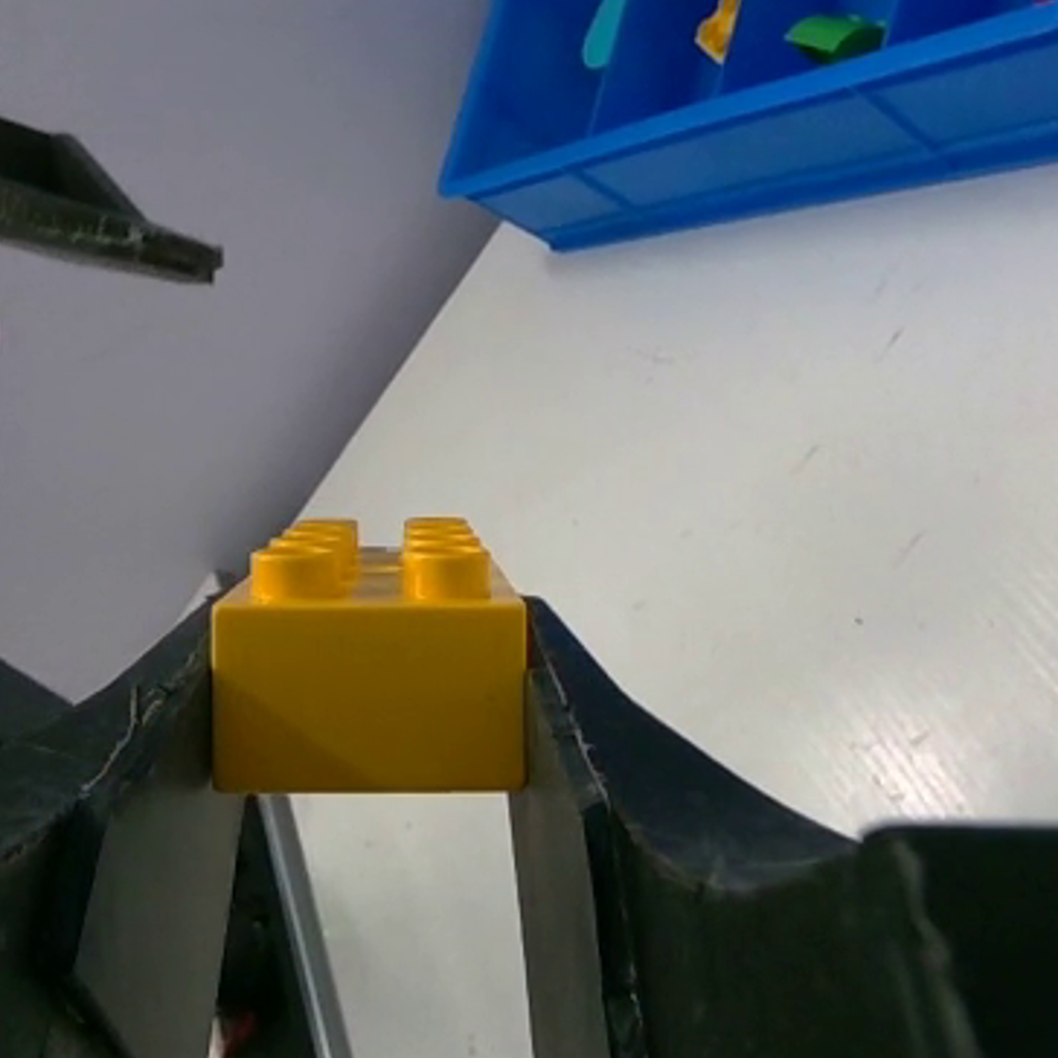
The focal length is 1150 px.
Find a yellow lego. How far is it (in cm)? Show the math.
Location: (370, 669)
Edges: (212, 656), (523, 653)
Apparent size = sqrt((523 - 212)^2 + (656 - 653)^2) = 311 px
Actual size: about 3.2 cm
Distance from the camera = focal length * actual size / apparent size = 1150 * 3.2 / 311 = 11.8 cm
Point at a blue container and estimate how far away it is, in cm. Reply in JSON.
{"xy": [989, 77], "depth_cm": 38.1}
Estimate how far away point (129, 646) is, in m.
0.898
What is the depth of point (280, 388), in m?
0.795
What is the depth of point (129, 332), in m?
0.739
